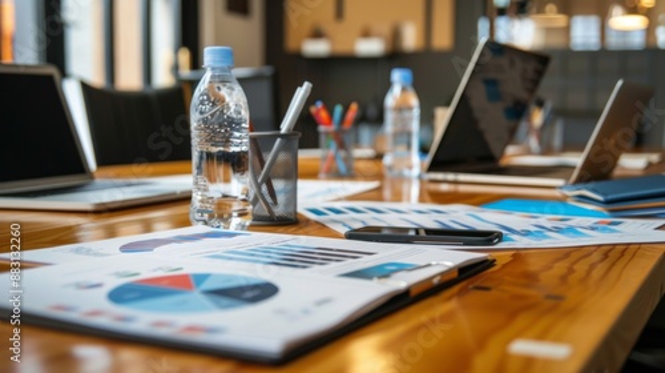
Q: How far from the camera would you say the pen holder cup located at (273, 177) is (m)? Just the number.
A: 1.22
Q: Size comparison between the plastic water bottle located at (220, 145) and the smartphone on table located at (426, 236), please. Which is bigger?
A: plastic water bottle
Q: Figure out the length of the pen holder cup located at (273, 177). (in m) Just the number.
A: 0.10
Q: Wider than 0.03 m? I mean the plastic water bottle located at (220, 145). Write 1 for yes and 0 for no.
A: 1
Q: The pen holder cup located at (273, 177) to the laptop screen located at (487, 107), how far (m)? Just the number.
A: 0.67
Q: Distance of the plastic water bottle located at (220, 145) relative to the smartphone on table located at (426, 236) (m)? Just the number.
A: 0.30
Q: Please compare the plastic water bottle located at (220, 145) and the laptop screen located at (487, 107) and say which is nearer to the camera.
A: plastic water bottle
